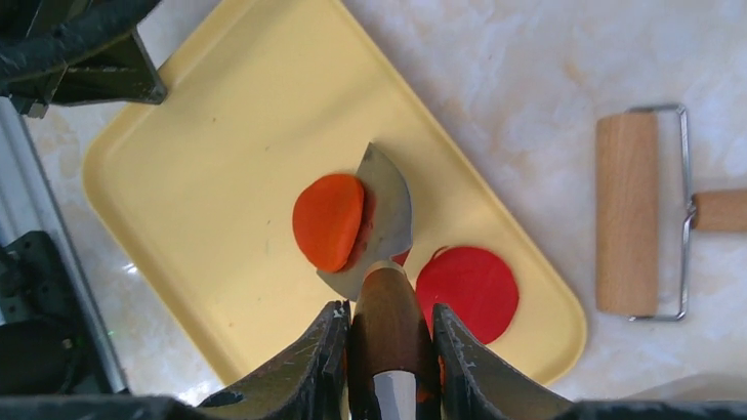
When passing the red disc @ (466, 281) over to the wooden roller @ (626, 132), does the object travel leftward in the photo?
no
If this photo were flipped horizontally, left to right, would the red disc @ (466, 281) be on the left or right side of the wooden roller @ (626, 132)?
right
